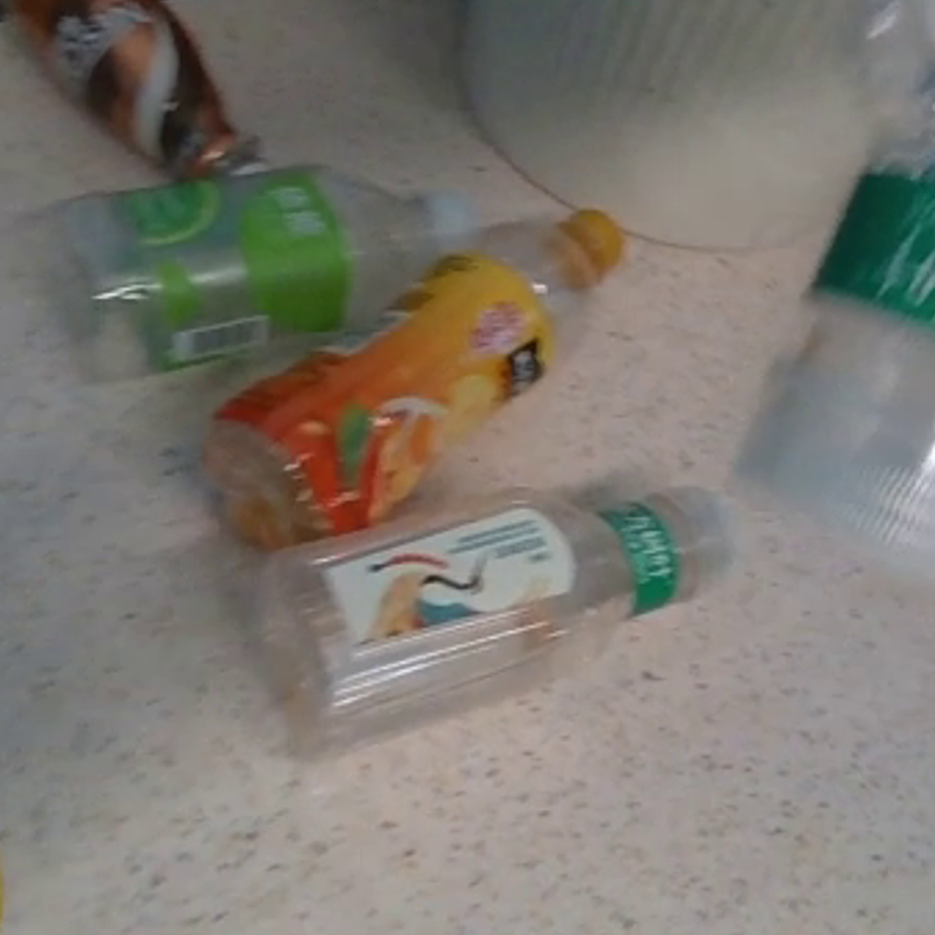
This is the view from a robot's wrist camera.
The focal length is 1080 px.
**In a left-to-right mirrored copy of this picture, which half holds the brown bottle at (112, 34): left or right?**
right

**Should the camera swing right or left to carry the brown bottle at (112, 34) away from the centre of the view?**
right

